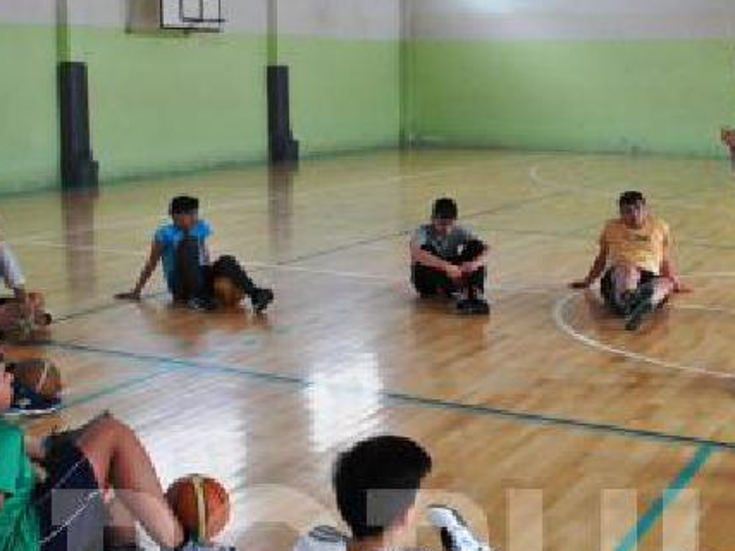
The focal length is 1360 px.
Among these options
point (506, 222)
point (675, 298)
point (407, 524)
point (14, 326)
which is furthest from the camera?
point (506, 222)

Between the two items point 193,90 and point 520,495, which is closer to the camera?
point 520,495

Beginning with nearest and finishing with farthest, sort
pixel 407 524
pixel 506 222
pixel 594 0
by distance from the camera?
1. pixel 407 524
2. pixel 506 222
3. pixel 594 0

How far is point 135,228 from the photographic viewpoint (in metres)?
13.0

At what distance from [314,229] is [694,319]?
5120mm

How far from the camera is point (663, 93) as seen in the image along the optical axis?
22.5 metres

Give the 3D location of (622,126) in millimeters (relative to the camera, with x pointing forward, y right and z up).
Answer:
(22980, 4318, 2522)

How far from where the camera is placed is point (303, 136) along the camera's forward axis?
859 inches

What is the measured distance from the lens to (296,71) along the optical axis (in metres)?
21.5

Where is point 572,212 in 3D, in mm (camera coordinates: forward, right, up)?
(14311, 2164, 663)

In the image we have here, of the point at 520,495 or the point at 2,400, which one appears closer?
the point at 2,400

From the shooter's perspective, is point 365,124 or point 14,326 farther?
point 365,124

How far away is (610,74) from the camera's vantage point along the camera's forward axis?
22.9 metres

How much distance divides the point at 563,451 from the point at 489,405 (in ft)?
2.59

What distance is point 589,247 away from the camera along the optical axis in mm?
11585

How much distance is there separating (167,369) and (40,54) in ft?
34.7

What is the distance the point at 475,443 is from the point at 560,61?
60.3 ft

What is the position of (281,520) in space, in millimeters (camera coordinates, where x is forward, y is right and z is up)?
(4843, -307, -877)

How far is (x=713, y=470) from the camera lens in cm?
532

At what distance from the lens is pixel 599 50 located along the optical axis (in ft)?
75.1

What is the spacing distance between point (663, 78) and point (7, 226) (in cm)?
1276

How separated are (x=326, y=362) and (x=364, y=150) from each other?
16.4 metres

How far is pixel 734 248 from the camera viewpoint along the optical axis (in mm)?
11548
